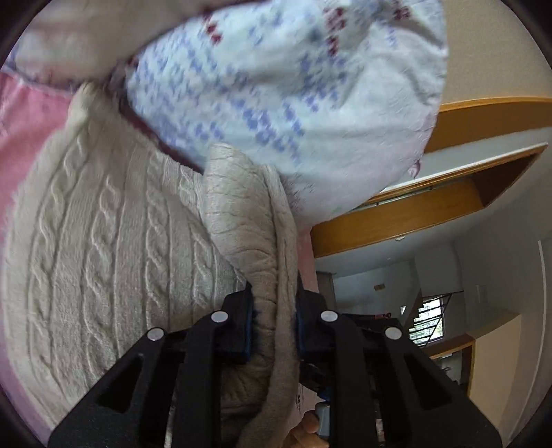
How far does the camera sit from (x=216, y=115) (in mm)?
159

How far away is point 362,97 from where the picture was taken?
0.591 feet

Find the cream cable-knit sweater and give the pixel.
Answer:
(114, 248)

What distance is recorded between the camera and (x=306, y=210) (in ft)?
1.05

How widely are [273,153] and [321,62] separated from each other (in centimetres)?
10.4

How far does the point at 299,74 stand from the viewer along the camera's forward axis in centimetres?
14.3

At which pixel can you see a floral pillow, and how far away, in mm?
[283, 86], 151 mm

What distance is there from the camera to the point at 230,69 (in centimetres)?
12.4

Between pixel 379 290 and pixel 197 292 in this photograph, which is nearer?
pixel 197 292

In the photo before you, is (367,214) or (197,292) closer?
(197,292)

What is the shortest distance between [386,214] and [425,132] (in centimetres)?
138.0

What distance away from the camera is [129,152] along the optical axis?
0.403 feet

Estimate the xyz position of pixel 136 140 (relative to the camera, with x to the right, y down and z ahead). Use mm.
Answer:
(-112, -69, 135)

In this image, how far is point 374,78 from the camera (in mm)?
165

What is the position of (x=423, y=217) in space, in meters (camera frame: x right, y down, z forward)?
(1.134, -0.052, 1.325)

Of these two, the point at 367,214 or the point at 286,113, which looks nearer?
the point at 286,113

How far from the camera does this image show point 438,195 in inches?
50.26

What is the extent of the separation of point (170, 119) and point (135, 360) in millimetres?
179

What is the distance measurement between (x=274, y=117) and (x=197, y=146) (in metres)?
0.08
